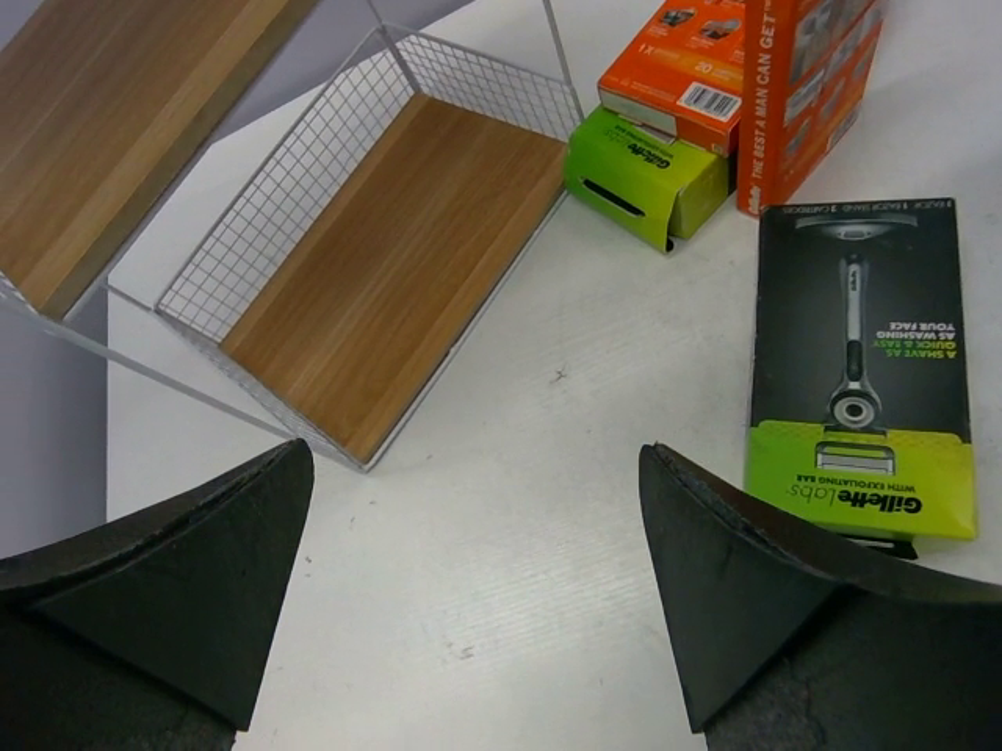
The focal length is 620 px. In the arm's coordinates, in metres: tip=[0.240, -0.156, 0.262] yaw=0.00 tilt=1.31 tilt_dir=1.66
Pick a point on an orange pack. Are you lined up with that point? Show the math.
Orange pack: at (811, 47)
Spot straight below the gripper: (621, 572)
Error right in the image ≈ 0.127 m
Error up in the image ≈ 0.228 m
Image right, in the arm's axes = (cos(yaw), sin(yaw)) = (cos(0.00), sin(0.00)) = (1.000, 0.000)
Image up, in the arm's axes = (-sin(yaw), cos(yaw)) = (0.000, 1.000)
Move = error right * image right + error up * image up = 0.127 * (1.000, 0.000) + 0.228 * (0.000, 1.000) = (0.127, 0.228) m
Goal = tip + move = (0.240, -0.156) + (0.127, 0.228) = (0.367, 0.072) m
Length of the move = sqrt(0.127^2 + 0.228^2) = 0.261 m
Lined up (within 0.02 m)? 0.261 >= 0.02, so no
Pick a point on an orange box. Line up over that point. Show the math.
Orange box: at (674, 82)
Spot straight below the gripper: (621, 572)
Error right in the image ≈ 0.063 m
Error up in the image ≈ 0.282 m
Image right, in the arm's axes = (cos(yaw), sin(yaw)) = (cos(0.00), sin(0.00)) = (1.000, 0.000)
Image up, in the arm's axes = (-sin(yaw), cos(yaw)) = (0.000, 1.000)
Move = error right * image right + error up * image up = 0.063 * (1.000, 0.000) + 0.282 * (0.000, 1.000) = (0.063, 0.282) m
Goal = tip + move = (0.240, -0.156) + (0.063, 0.282) = (0.303, 0.126) m
Length of the move = sqrt(0.063^2 + 0.282^2) = 0.289 m
Already lined up (within 0.02 m)? 0.289 >= 0.02, so no
